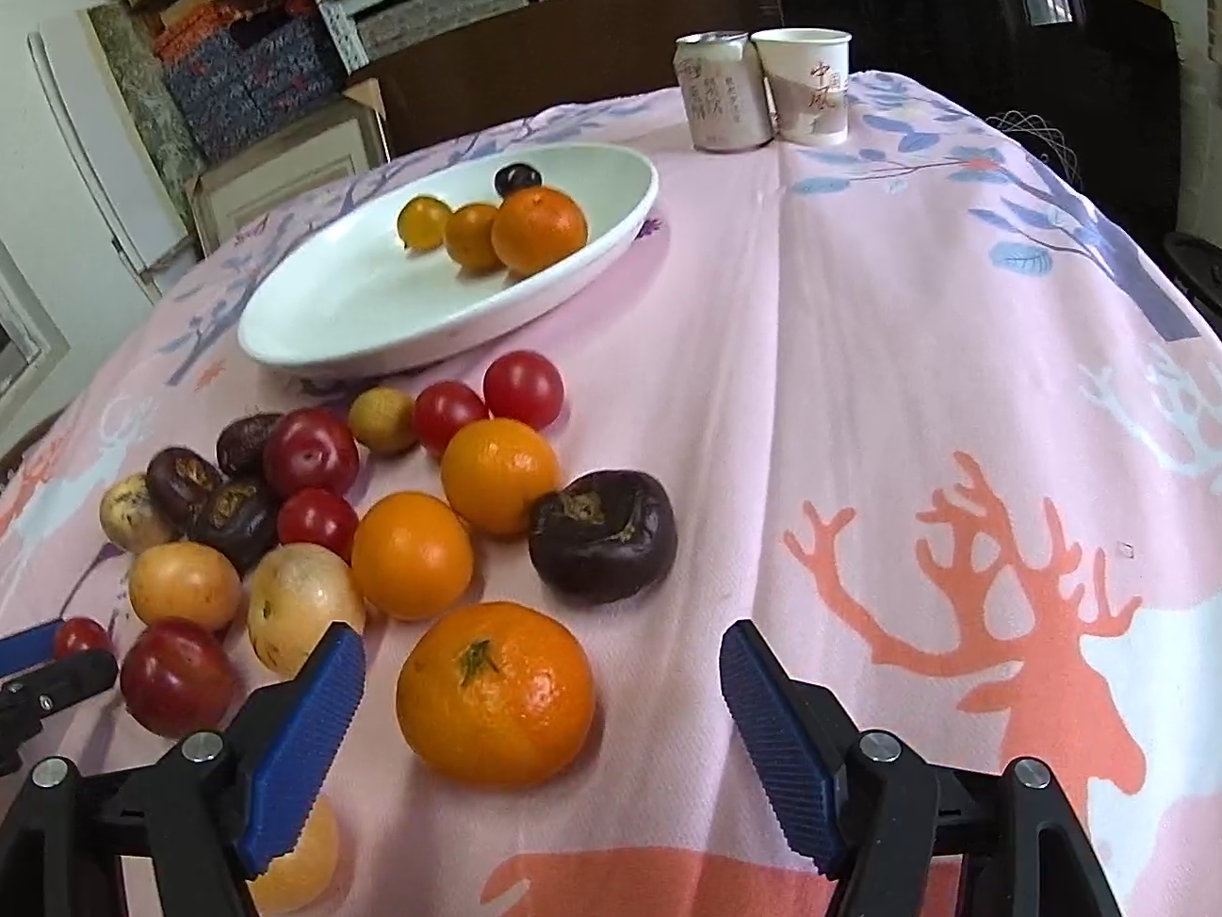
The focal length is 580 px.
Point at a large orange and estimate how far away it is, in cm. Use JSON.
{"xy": [496, 689], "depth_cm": 11.0}
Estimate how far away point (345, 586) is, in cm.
16.0
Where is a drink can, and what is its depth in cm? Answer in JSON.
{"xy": [721, 80], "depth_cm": 32.2}
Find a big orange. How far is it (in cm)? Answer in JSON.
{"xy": [538, 229], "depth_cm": 25.5}
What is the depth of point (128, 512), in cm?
22.0
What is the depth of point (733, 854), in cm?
10.1
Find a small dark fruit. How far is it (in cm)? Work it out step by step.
Position in the image: (600, 535)
Edges: (531, 561), (673, 514)
Size in pixels = sqrt((673 - 531)^2 + (561 - 514)^2) = 150 px
True size ≈ 4.0 cm
Distance = focal length * true size / size in pixels = 580 * 4.0 / 150 = 15.5 cm
